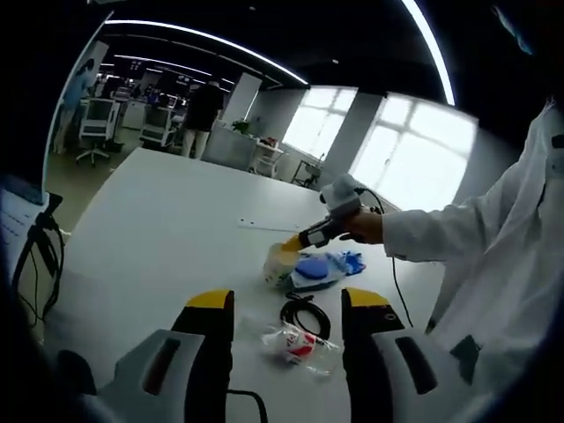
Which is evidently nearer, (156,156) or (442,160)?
(156,156)

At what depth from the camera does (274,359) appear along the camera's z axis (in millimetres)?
221

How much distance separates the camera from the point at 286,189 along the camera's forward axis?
114.2 centimetres

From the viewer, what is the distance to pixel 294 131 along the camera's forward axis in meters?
4.355

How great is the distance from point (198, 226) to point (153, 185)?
0.253m

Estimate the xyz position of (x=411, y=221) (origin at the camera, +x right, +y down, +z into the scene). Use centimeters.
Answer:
(22.4, 2.1, 28.2)

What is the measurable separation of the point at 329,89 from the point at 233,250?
4.466 meters

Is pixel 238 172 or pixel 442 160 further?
pixel 442 160

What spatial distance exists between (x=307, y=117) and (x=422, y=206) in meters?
3.289

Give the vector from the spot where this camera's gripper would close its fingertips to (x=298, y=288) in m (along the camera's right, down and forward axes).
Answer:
(0.026, 0.131, 0.279)

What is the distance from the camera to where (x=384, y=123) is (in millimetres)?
2552

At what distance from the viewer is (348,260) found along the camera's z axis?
1.980 ft

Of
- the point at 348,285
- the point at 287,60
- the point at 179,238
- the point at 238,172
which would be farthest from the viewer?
the point at 287,60

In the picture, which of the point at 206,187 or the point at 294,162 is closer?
the point at 206,187

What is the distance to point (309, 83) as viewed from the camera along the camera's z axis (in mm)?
3961

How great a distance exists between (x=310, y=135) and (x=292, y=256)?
4.012 m

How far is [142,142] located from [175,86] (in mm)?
1076

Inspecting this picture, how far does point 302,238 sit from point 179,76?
340.8 cm

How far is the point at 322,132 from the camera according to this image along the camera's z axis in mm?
3665

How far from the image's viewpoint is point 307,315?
33.5cm

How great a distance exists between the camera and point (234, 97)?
15.874ft

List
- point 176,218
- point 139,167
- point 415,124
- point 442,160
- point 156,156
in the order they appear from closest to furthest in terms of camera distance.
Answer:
point 176,218
point 139,167
point 156,156
point 442,160
point 415,124

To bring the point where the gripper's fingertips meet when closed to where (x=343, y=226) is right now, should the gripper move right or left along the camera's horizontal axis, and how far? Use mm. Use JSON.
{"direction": "right", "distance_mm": 108}

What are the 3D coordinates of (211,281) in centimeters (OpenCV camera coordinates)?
(-14.5, 13.7, 31.5)

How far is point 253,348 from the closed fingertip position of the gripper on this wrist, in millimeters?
200

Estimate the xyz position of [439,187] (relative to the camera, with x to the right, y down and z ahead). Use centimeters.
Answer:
(198.6, -29.6, 183.1)

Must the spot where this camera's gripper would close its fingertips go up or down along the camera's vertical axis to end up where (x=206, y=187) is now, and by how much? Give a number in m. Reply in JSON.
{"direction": "up", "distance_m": 0.138}
